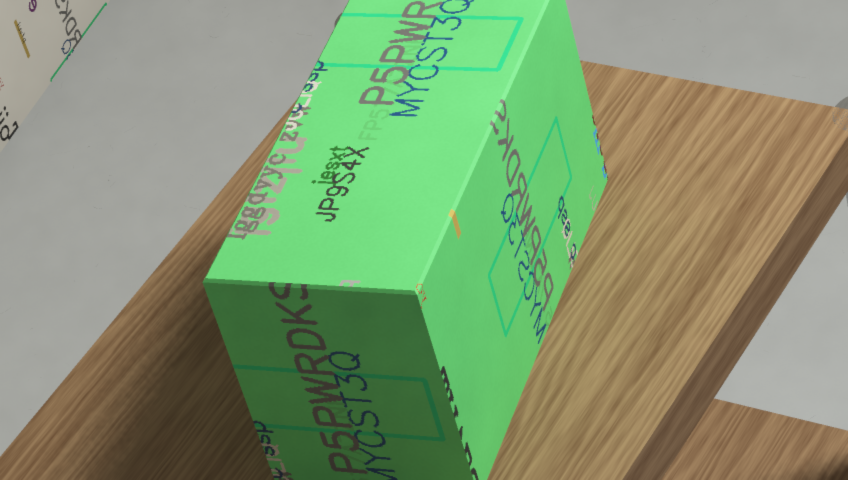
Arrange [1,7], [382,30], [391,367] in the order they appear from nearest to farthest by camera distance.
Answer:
[391,367] → [382,30] → [1,7]

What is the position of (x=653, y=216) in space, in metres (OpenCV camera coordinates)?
(0.066, -0.007, 0.884)

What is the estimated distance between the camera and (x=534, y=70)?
0.837m

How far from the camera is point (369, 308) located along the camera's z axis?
776 millimetres

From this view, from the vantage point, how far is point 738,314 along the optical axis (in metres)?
0.851

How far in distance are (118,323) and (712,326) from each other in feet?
0.584

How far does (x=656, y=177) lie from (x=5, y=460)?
204mm

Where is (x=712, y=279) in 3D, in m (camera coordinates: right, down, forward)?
(0.080, 0.011, 0.859)

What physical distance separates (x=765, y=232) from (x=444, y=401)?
12.7cm

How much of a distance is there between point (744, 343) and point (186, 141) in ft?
3.615

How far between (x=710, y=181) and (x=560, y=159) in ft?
0.177

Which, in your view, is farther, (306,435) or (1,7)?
(1,7)

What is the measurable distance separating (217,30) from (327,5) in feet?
0.243

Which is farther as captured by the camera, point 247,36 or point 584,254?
point 247,36

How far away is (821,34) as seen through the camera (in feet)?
6.130

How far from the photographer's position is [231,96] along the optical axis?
195.5cm

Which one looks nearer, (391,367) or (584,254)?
(391,367)

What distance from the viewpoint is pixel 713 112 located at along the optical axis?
0.913m

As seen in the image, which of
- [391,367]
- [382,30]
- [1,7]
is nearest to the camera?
[391,367]

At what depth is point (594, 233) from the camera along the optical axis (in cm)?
88.4

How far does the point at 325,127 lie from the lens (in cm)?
82.4

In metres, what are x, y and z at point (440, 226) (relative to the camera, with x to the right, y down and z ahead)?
(0.004, -0.003, 0.783)

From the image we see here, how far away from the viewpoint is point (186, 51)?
2002 mm
